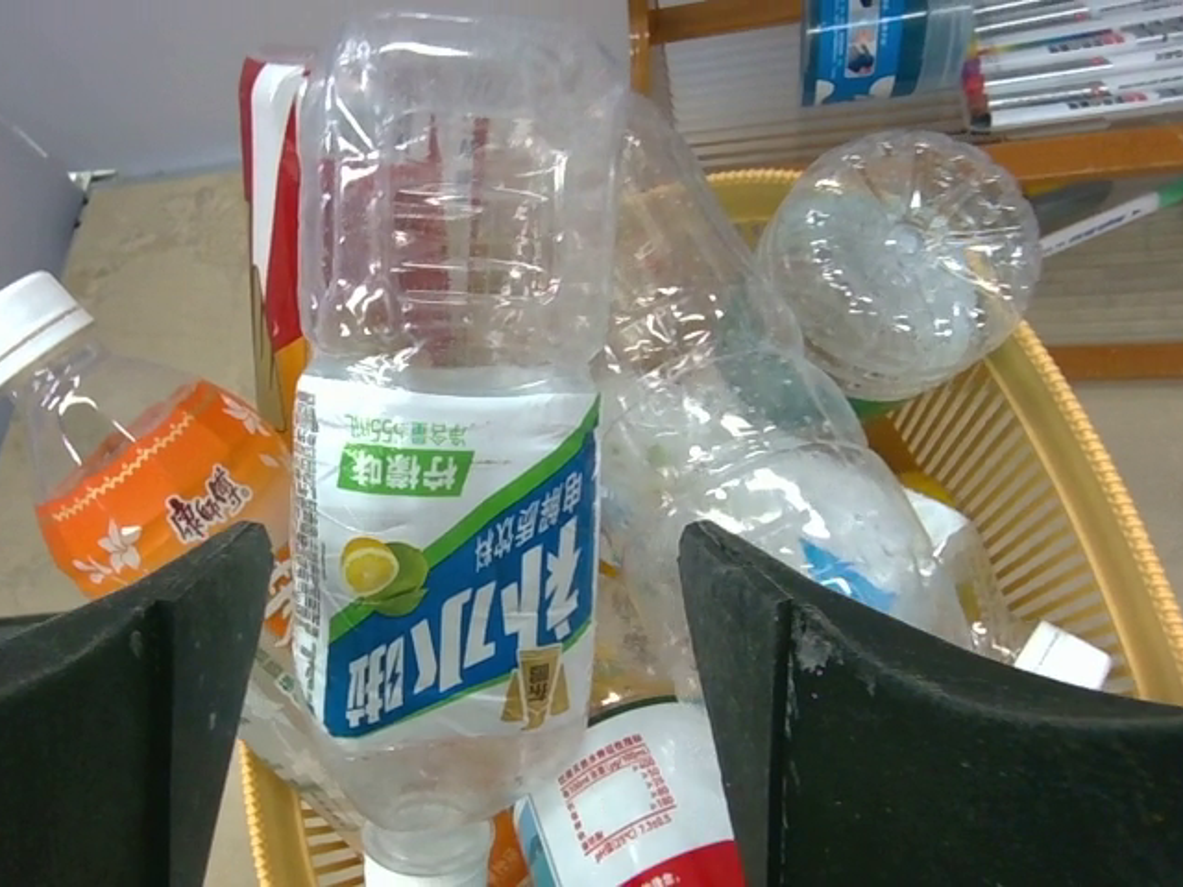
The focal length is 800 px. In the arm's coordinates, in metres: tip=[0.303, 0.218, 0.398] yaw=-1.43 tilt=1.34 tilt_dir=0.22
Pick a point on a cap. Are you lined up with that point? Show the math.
Cap: pixel (28, 315)
Spot straight below the gripper: (474, 539)
Error right in the picture: about -0.106 m
Error up in the picture: about 0.062 m
Picture right, in the arm's axes = (cos(yaw), sin(yaw)) = (cos(-1.43), sin(-1.43)) = (0.140, -0.990)
Picture up, in the arm's axes = (-sin(yaw), cos(yaw)) = (0.990, 0.140)
Move = error right * picture right + error up * picture up = -0.106 * (0.140, -0.990) + 0.062 * (0.990, 0.140) = (0.047, 0.114) m
Goal = tip + move = (0.303, 0.218) + (0.047, 0.114) = (0.350, 0.332) m
Distance to move = sqrt(0.047^2 + 0.114^2) = 0.123 m
Lined up (within 0.02 m)? 0.123 >= 0.02, so no
